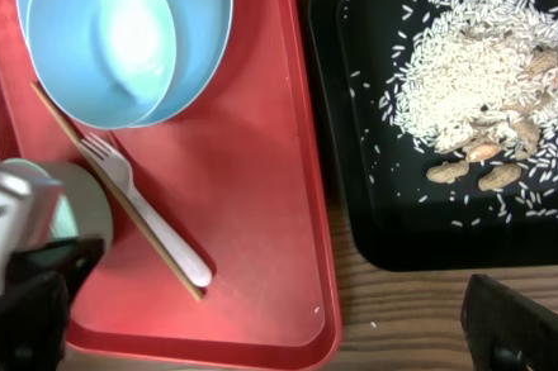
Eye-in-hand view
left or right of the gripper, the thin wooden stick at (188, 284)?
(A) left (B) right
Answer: A
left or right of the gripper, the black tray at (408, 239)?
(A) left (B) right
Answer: B
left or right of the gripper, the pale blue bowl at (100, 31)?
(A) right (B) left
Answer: B
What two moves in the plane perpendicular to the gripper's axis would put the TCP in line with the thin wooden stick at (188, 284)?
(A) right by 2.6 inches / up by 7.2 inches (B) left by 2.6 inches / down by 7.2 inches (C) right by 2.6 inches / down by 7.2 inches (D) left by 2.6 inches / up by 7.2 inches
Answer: B
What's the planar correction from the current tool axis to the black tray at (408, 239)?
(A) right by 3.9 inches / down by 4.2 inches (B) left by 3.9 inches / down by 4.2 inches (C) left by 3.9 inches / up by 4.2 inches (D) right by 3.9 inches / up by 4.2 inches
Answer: A
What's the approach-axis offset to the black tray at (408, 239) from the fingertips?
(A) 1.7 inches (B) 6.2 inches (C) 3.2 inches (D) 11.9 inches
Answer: B
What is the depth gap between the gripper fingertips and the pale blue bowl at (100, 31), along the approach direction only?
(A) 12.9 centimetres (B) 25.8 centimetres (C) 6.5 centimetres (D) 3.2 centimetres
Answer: B
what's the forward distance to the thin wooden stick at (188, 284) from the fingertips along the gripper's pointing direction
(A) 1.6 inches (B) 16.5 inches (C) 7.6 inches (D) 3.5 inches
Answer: C
